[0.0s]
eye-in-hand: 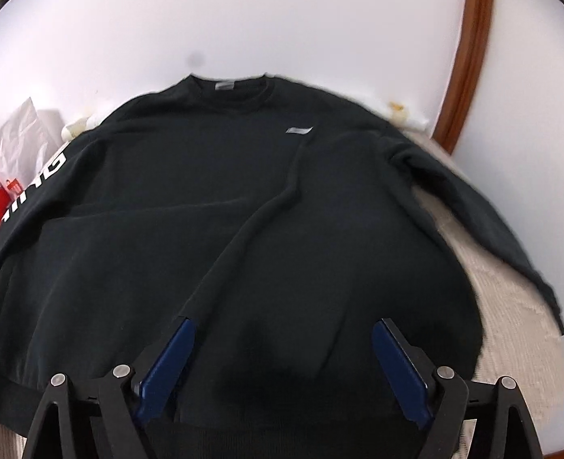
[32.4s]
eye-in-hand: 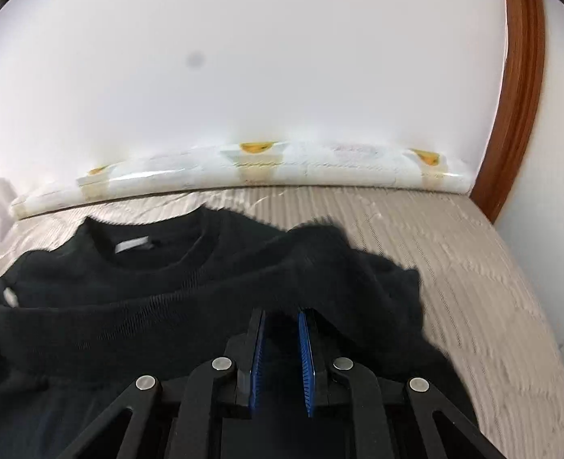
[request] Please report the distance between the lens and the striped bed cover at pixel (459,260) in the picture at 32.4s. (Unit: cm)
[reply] 23.5 centimetres
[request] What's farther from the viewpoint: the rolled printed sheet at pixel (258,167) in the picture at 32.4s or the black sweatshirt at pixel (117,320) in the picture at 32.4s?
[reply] the rolled printed sheet
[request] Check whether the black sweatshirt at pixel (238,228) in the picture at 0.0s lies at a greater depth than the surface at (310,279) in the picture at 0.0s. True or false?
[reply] true
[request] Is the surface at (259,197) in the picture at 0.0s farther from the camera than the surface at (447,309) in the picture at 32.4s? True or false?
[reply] true
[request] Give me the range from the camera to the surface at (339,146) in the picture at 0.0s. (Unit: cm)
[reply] 35.4 centimetres
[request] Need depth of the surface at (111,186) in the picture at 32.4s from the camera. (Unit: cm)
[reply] 30.4 centimetres
